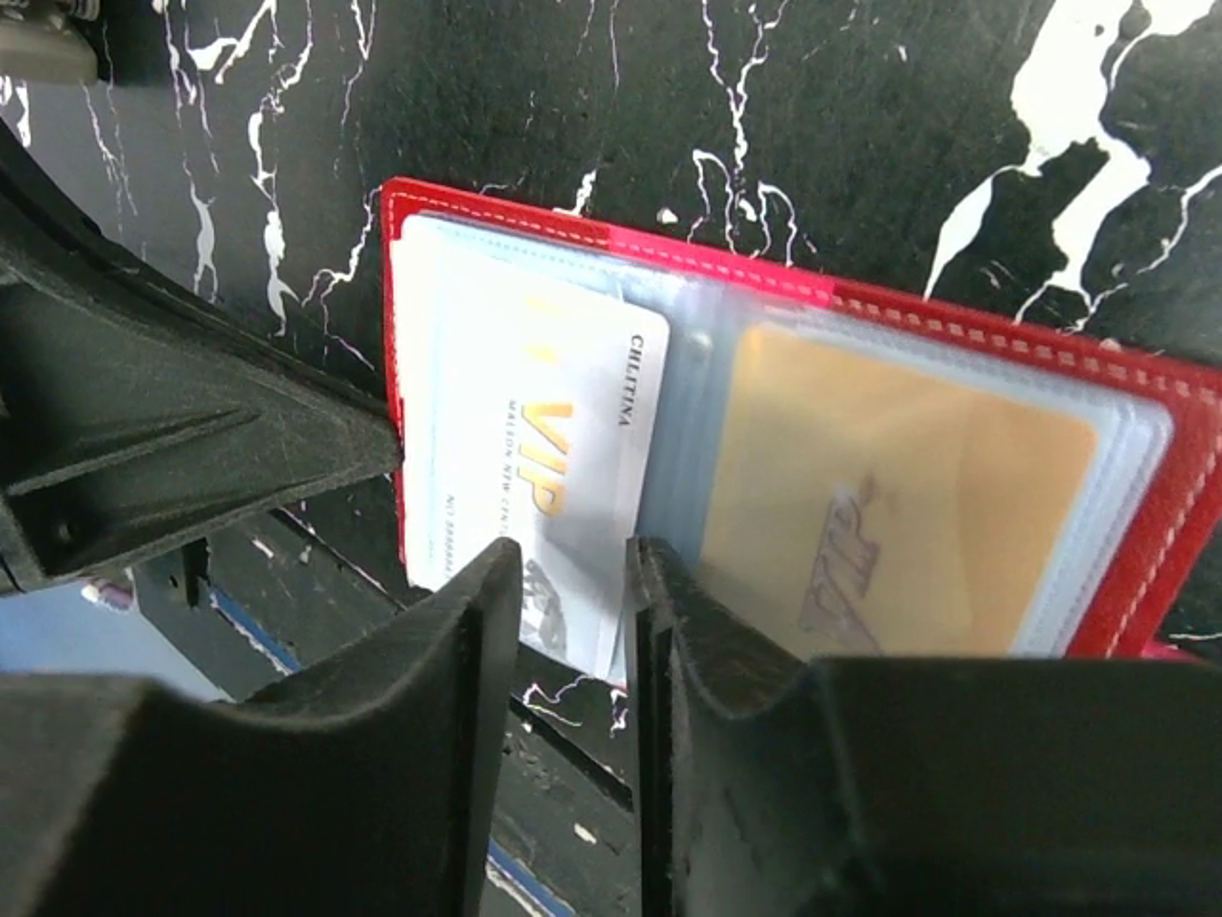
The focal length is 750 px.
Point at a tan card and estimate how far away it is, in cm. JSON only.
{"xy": [888, 507], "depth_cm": 12.0}
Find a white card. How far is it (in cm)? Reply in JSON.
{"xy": [527, 371], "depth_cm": 15.0}
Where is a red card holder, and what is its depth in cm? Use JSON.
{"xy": [1169, 530], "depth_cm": 10.5}
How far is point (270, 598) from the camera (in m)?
0.281
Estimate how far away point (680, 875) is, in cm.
7.5
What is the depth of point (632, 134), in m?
0.131
